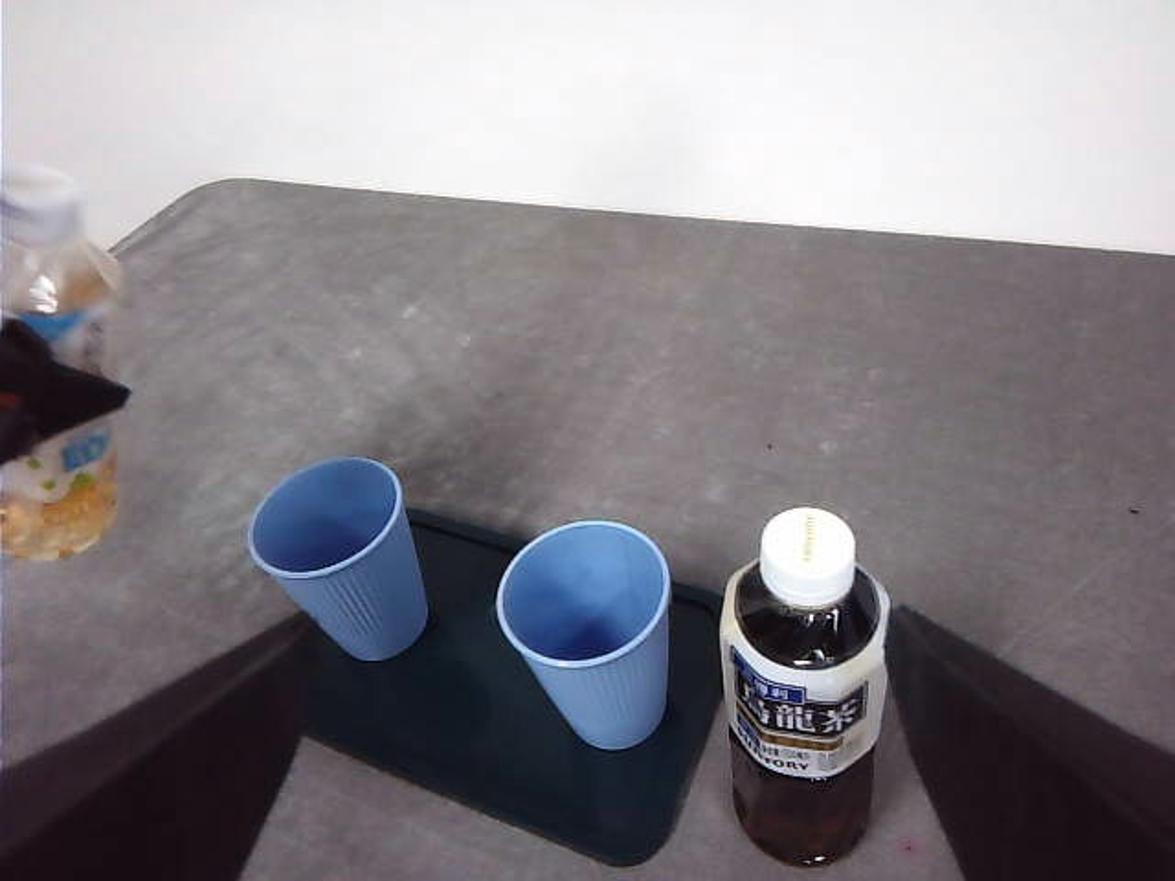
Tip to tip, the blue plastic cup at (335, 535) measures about 11.8 centimetres.
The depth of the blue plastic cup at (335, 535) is 49.6 centimetres.
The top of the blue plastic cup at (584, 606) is 11.0 centimetres above the tabletop.
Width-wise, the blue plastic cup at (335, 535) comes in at 7.6 centimetres.
